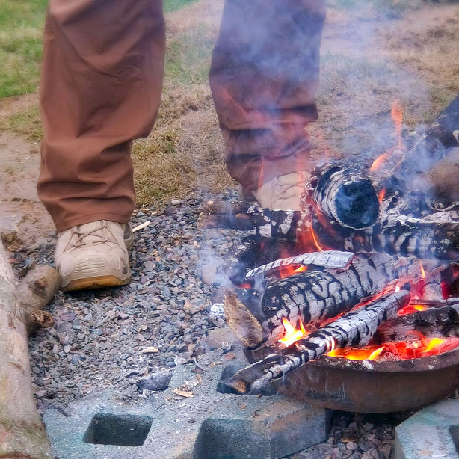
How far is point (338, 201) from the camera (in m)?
2.12
